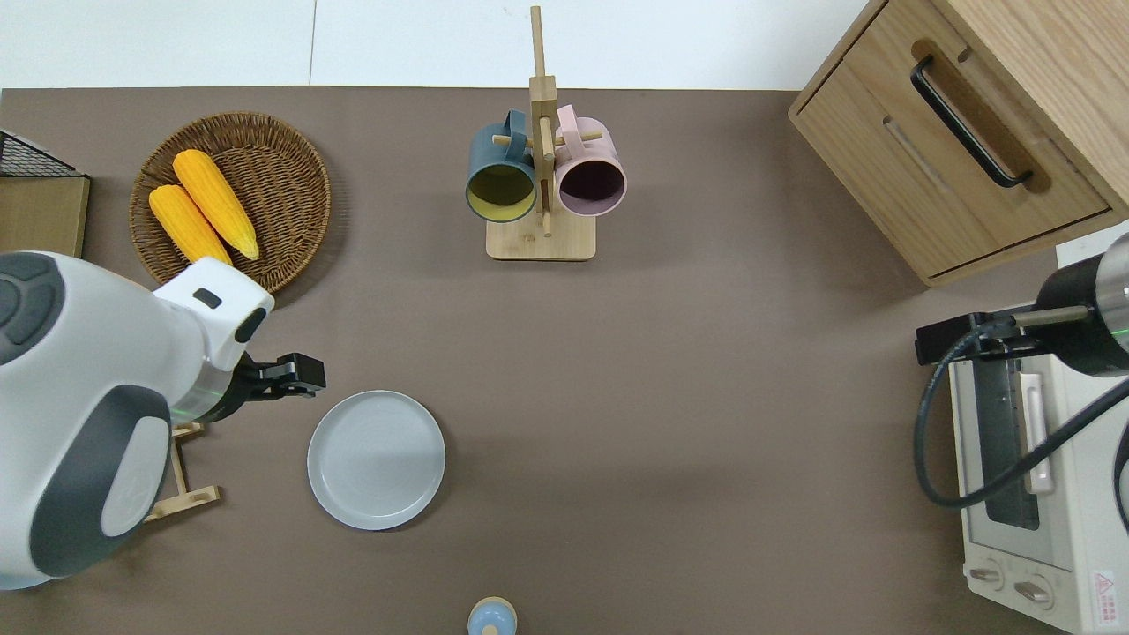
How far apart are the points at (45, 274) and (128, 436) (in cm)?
9.6
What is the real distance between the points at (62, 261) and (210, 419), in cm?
20.9
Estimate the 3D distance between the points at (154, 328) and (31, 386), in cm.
7.6
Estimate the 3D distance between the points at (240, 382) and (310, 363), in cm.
7.9
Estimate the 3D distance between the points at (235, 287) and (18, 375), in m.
0.176
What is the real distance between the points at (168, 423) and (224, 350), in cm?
8.0
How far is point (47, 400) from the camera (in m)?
0.316
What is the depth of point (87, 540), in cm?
33.3
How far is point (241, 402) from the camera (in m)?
0.519
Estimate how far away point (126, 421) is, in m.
0.346
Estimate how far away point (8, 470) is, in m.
0.309
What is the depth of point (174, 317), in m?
0.416
